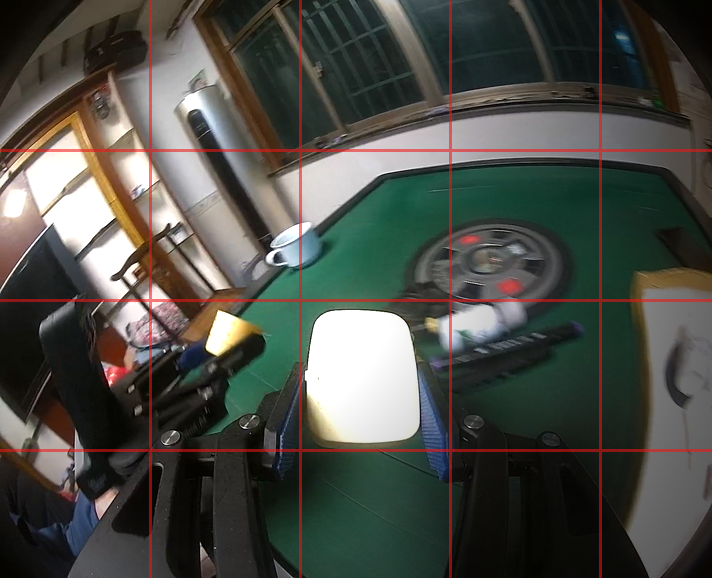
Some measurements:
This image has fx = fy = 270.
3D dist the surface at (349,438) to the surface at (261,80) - 226.7 cm
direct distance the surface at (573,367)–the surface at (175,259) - 181.8 cm
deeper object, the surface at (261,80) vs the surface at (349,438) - the surface at (261,80)
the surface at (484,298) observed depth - 27.8 cm
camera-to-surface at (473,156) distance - 111.2 cm
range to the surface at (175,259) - 140.3 cm
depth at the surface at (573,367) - 17.4 cm
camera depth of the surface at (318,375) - 10.7 cm
